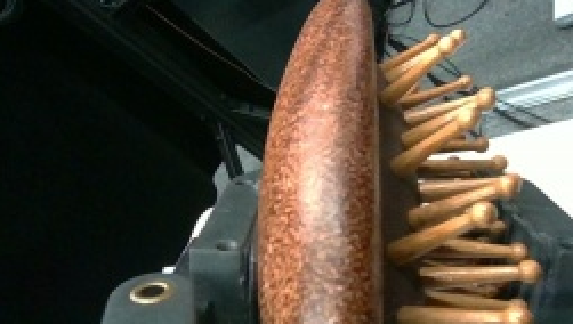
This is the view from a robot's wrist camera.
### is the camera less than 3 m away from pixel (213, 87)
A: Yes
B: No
A

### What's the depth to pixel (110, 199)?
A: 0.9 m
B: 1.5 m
B

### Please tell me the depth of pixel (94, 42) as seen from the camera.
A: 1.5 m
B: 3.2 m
A

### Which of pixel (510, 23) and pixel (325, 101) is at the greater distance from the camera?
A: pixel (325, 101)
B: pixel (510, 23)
B

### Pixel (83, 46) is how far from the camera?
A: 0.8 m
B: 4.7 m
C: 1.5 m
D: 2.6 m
C

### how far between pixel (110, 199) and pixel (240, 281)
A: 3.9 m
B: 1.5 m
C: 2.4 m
B

